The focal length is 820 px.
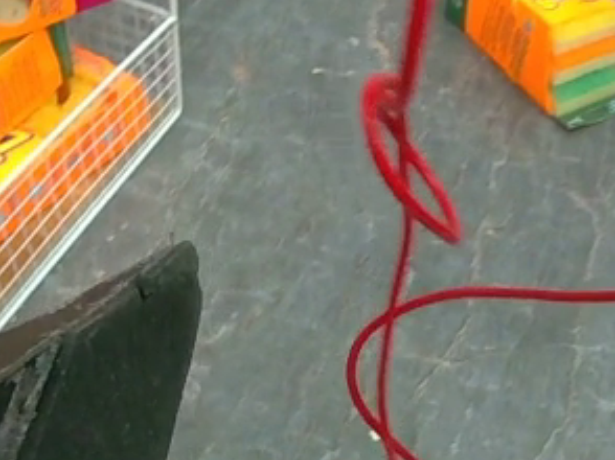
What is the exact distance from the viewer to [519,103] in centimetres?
59.9

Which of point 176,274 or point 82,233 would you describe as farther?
point 82,233

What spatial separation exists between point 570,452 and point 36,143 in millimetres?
332

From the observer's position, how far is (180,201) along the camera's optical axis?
521mm

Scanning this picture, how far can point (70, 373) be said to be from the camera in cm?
10.4

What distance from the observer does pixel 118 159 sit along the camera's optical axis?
1.702 feet

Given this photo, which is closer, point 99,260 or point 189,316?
point 189,316

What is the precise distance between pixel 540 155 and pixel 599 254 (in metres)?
0.090

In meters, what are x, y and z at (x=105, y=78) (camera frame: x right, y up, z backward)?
(-0.109, 0.084, -0.466)

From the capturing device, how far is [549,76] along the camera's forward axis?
57.3cm

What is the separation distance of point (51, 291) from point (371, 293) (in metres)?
0.175

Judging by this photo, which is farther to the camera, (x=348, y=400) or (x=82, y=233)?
(x=82, y=233)

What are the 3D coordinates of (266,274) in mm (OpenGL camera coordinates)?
(-22, -25, -488)

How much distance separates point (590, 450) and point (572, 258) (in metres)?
0.129

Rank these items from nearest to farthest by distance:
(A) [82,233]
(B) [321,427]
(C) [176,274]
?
1. (C) [176,274]
2. (B) [321,427]
3. (A) [82,233]

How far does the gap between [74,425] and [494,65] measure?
56.9 cm

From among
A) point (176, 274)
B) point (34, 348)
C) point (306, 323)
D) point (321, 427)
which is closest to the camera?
point (34, 348)

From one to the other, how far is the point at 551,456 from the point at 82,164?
304 millimetres

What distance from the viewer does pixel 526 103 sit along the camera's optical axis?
59.9 cm

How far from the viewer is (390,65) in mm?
617

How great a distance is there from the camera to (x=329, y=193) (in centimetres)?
53.1

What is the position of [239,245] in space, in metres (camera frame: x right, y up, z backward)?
(-0.038, -0.008, -0.501)

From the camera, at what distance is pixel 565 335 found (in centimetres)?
47.0
